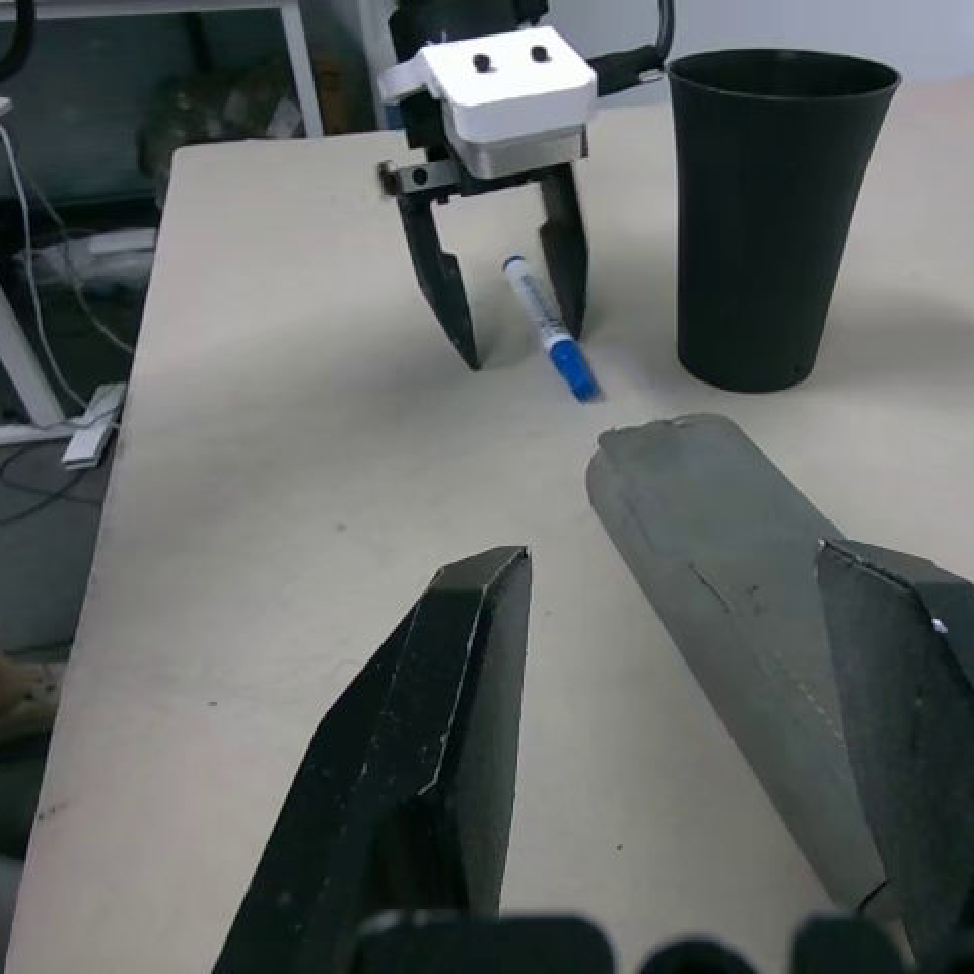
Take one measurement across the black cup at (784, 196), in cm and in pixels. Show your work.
True span ~ 13.1 cm
Edges: (784, 51), (784, 386)
Span in pixels = 386 - 51 = 335 px
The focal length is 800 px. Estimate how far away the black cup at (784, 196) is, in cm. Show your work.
Depth = focal length * true span / span in pixels = 800 * 13.1 / 335 = 31.3 cm
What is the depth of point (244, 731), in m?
0.206
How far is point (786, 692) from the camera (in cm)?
17.6
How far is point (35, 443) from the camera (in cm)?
136.5
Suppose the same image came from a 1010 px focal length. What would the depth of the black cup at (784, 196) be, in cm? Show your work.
Depth = focal length * true span / span in pixels = 1010 * 13.1 / 335 = 39.5 cm
